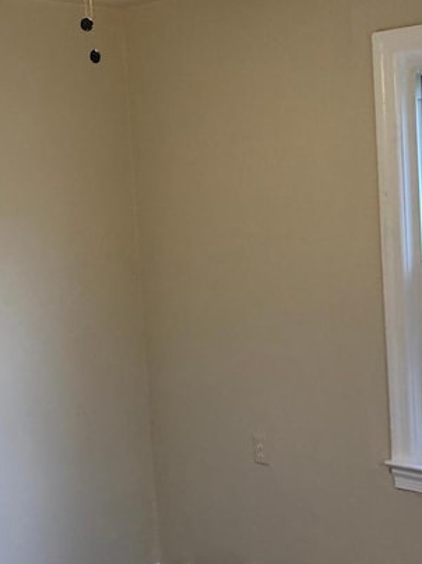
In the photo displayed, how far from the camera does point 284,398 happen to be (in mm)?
3536

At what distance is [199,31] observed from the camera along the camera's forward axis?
3.61m

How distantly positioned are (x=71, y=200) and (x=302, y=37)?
108 cm

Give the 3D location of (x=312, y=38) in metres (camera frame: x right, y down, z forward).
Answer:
(0.34, -0.82, 3.29)

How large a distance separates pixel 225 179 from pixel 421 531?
143 cm

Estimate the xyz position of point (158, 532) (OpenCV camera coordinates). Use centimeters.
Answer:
(-22, 105, 407)

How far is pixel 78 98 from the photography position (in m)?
3.74

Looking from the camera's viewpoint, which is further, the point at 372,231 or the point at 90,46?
the point at 90,46

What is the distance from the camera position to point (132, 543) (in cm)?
399

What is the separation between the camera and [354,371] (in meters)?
3.32

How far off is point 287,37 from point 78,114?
2.90ft

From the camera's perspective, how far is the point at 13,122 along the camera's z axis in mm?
3532

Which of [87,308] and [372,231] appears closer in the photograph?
[372,231]

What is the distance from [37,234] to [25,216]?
0.08 m

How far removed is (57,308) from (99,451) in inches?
24.0

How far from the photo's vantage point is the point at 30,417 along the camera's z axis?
362cm

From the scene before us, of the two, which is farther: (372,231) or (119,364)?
(119,364)

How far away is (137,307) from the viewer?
3975mm

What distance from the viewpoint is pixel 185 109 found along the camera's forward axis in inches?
146

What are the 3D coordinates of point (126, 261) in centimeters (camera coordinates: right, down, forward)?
(-34, -8, 393)

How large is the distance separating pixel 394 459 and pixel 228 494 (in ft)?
2.67
